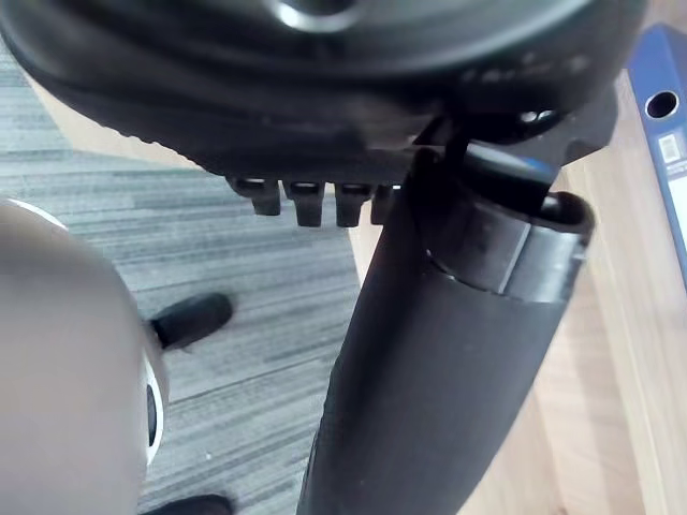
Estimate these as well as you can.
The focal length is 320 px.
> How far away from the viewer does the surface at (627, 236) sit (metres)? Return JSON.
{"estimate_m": 0.286}
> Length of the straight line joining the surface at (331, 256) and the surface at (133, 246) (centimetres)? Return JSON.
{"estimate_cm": 34.3}
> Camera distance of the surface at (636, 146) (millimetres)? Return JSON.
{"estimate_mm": 314}
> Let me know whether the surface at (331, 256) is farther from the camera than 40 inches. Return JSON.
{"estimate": false}
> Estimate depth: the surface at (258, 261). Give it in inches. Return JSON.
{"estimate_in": 24.0}
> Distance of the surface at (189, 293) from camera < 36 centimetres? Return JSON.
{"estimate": false}
